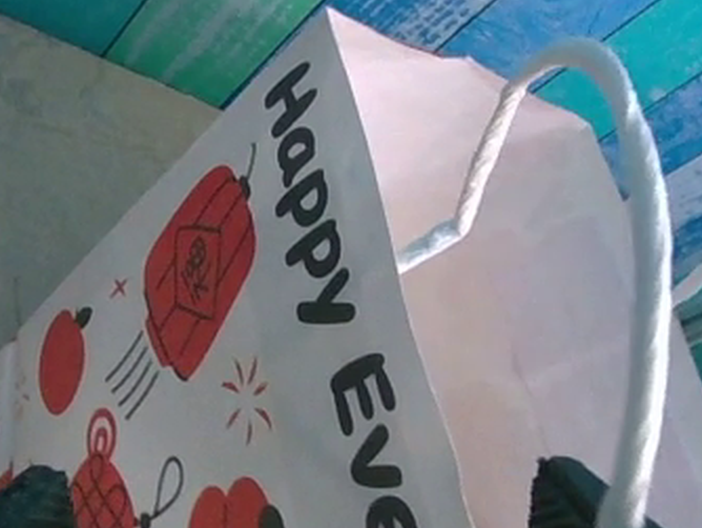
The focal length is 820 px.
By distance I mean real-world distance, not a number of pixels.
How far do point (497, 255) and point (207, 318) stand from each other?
0.365 feet

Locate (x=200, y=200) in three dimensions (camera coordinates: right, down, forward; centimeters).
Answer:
(-4.2, -1.8, 22.8)

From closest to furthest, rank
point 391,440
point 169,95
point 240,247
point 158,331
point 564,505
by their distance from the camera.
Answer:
point 564,505
point 391,440
point 240,247
point 158,331
point 169,95

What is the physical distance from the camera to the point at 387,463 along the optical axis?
0.164 metres

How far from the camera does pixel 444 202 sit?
26.9 centimetres

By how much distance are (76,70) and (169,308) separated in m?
0.307

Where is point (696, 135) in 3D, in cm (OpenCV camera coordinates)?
(28.8, -10.8, 70.0)

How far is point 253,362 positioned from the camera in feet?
0.663

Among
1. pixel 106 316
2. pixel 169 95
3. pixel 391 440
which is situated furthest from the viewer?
pixel 169 95

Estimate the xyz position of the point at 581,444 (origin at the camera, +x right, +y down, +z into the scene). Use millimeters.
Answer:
(70, 55, 258)

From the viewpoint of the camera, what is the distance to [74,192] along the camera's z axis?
44.8 centimetres

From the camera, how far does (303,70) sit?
19.8 centimetres

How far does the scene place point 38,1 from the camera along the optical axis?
486 mm

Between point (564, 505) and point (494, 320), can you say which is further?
point (494, 320)

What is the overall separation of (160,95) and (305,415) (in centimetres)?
39.0

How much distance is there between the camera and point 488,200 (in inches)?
11.25

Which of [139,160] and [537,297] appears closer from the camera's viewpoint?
[537,297]

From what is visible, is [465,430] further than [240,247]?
Yes

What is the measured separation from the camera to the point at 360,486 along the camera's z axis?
0.554ft

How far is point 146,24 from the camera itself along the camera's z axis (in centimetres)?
51.5

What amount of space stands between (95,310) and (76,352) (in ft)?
0.058

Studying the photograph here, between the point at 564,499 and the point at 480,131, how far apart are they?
6.99 inches

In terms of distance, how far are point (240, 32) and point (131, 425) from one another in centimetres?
35.3
